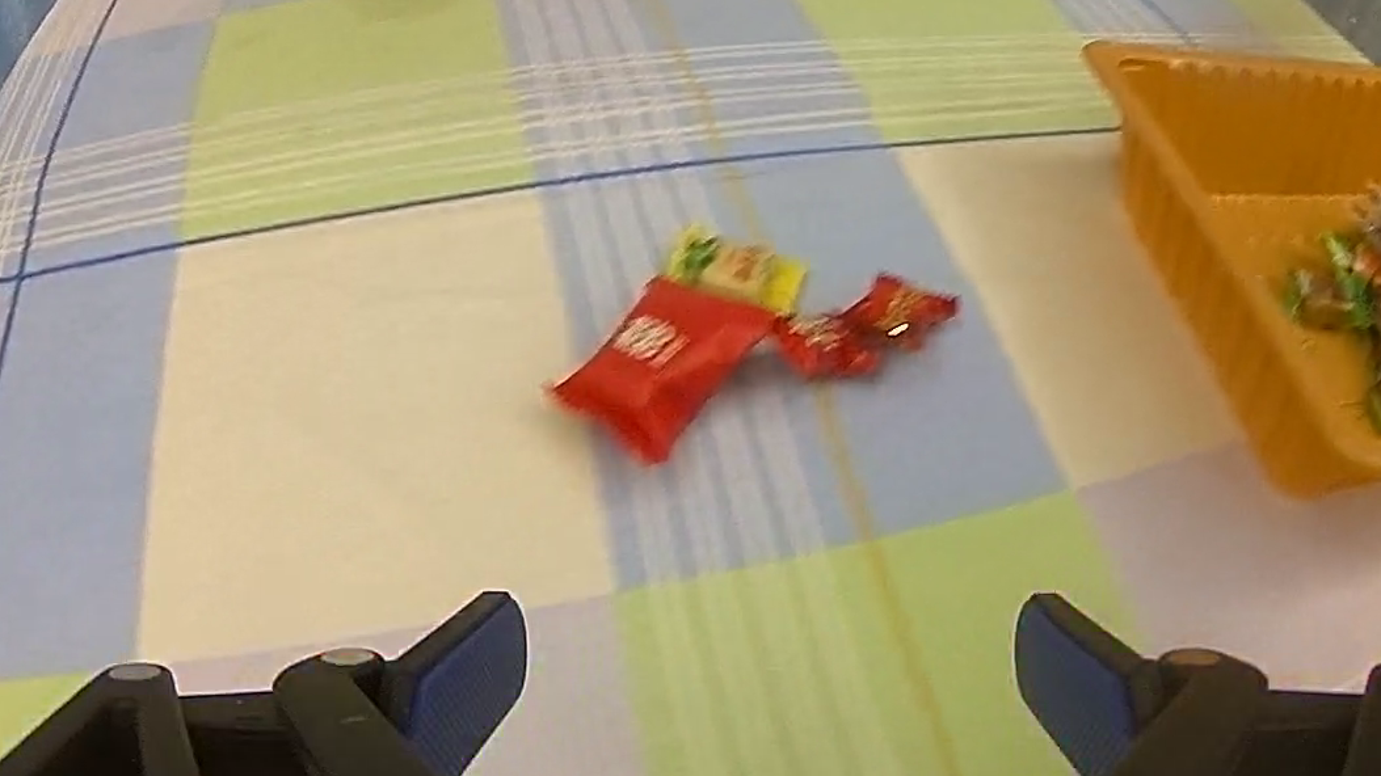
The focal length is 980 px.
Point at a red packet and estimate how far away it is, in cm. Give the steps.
Pixel: (669, 354)
Opposite edges: (622, 322), (711, 395)
Size in the image = √((711 − 622)² + (395 − 322)²) = 115 px
True size ≈ 3.5 cm
Distance from the camera = focal length × true size / size in the image = 980 × 3.5 / 115 = 29.8 cm
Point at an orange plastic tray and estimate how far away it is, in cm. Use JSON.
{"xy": [1245, 154], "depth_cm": 40.6}
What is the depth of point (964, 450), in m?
0.316
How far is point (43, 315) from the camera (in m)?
0.303
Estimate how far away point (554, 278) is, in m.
0.342
